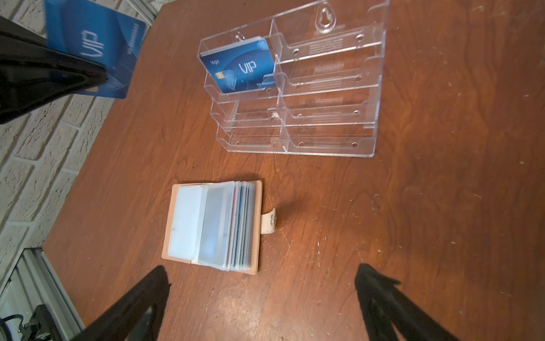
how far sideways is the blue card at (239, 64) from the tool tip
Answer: 30 millimetres left
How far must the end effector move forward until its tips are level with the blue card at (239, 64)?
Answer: 186 millimetres
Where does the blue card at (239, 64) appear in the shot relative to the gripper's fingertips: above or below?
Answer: above
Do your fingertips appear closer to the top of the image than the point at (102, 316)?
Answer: yes
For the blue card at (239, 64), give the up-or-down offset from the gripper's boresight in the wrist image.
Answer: 88 millimetres up
